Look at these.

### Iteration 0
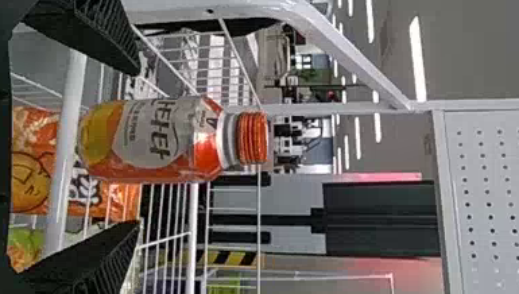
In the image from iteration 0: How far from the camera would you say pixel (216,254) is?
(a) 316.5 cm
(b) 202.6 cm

b

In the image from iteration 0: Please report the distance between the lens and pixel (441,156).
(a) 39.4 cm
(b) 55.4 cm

a


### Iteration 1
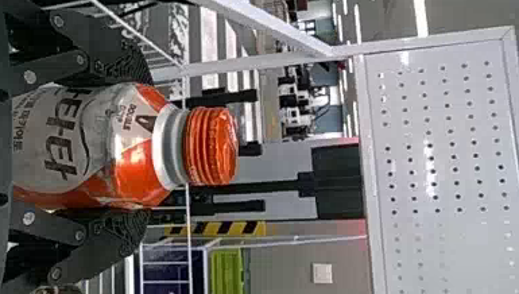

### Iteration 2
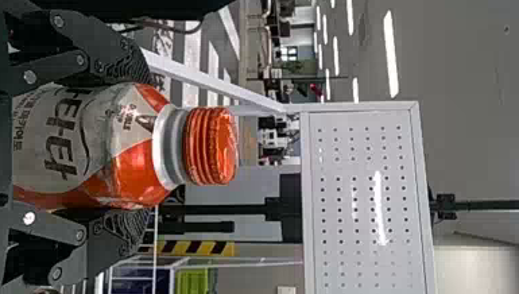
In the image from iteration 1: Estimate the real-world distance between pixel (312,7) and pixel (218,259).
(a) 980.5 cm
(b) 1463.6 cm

a

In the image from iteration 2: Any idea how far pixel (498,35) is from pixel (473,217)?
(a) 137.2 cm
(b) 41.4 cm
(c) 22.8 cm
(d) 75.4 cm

a

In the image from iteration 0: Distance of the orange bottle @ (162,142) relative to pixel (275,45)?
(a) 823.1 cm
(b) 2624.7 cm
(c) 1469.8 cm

a

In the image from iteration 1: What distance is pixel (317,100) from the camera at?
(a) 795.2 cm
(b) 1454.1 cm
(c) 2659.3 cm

a

